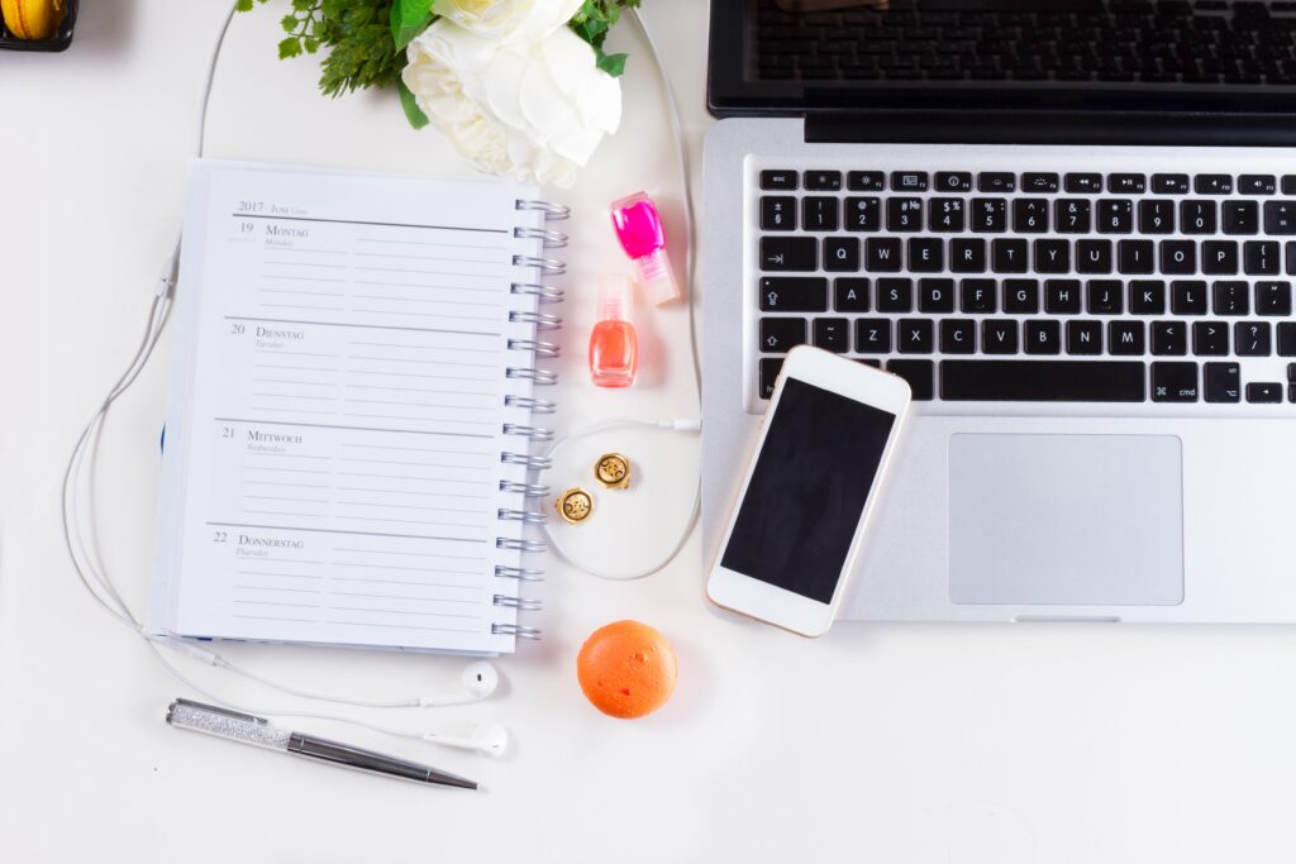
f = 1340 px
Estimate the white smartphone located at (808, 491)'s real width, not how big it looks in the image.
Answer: Approximately 5.6cm.
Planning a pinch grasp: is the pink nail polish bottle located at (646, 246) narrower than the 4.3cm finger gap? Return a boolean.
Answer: true
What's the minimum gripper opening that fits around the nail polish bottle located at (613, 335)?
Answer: Best guess: 2.2cm.
